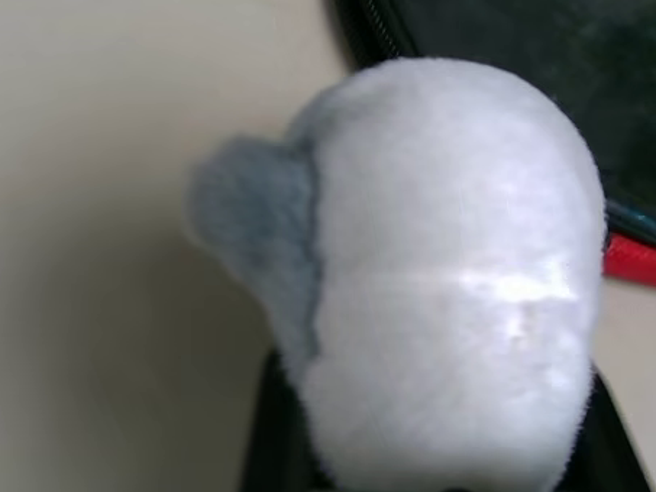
Query: the depth at the surface at (621, 10)? Answer in a sentence.
Result: The surface at (621, 10) has a depth from the camera of 18.6 cm.
Query: Guess how far the surface at (610, 2) is from the lens. Answer in a sentence.
Result: The image puts the surface at (610, 2) at a depth of 18.7 cm.
Query: How much is the distance from the surface at (171, 217) to the surface at (621, 10)? Answer in a sentence.
Result: Measured in 3D, the distance from the surface at (171, 217) to the surface at (621, 10) is 16.1 cm.
Query: Depth of the surface at (568, 88) from the viewer? Answer in a sentence.
Result: Along the camera's viewing axis, the surface at (568, 88) is 17.7 cm out.
Query: camera to the surface at (346, 28) distance pls
Answer in a sentence.
Result: In this image, the depth of the surface at (346, 28) is roughly 17.4 cm.
Query: Can you estimate how far the surface at (346, 28) is from the surface at (568, 88)? Answer in a sentence.
Result: distance from the surface at (568, 88) to the surface at (346, 28) is roughly 7.3 cm
Query: From where this photo was taken, how far away is the surface at (649, 143)? Answer in a sentence.
Result: The camera's distance to the surface at (649, 143) comes out to 17.3 cm.
